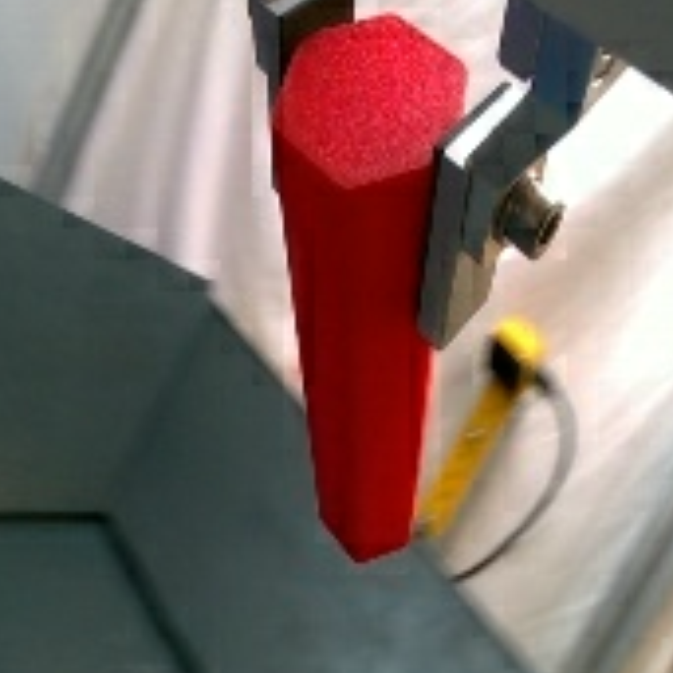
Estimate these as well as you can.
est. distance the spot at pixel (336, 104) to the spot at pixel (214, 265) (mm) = 732
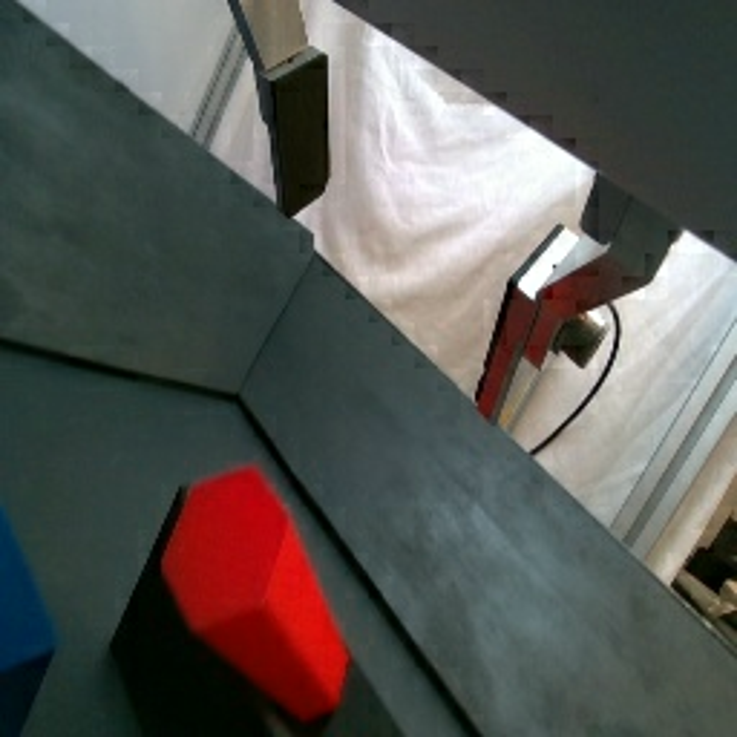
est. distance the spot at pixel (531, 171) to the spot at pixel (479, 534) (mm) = 398
